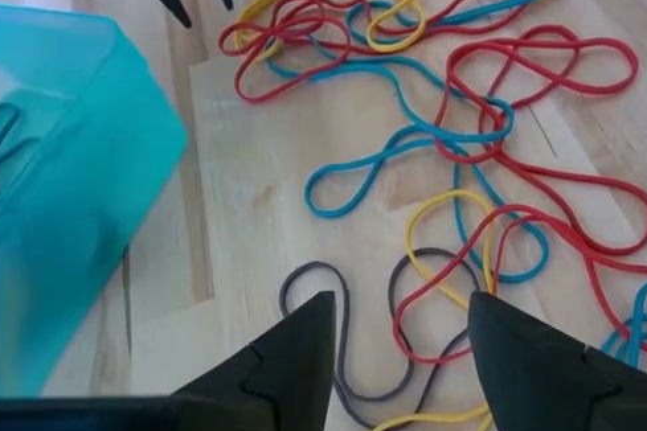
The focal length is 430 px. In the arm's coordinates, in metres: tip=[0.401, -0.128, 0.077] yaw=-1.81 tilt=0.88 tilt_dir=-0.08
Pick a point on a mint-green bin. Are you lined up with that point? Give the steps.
Mint-green bin: pixel (50, 64)
Spot straight below the gripper: (423, 365)
Error right in the image ≈ -0.196 m
Error up in the image ≈ 0.164 m
Image right, in the arm's axes = (cos(yaw), sin(yaw)) = (cos(-1.81), sin(-1.81)) = (-0.237, -0.972)
Image up, in the arm's axes = (-sin(yaw), cos(yaw)) = (0.972, -0.237)
Move = error right × image right + error up × image up = -0.196 × (-0.237, -0.972) + 0.164 × (0.972, -0.237) = (0.206, 0.152) m
Target = tip + move = (0.401, -0.128) + (0.206, 0.152) = (0.607, 0.024) m
Length of the move = √(0.206² + 0.152²) = 0.256 m
Lined up (within 0.02 m)? 0.256 ≥ 0.02, so no
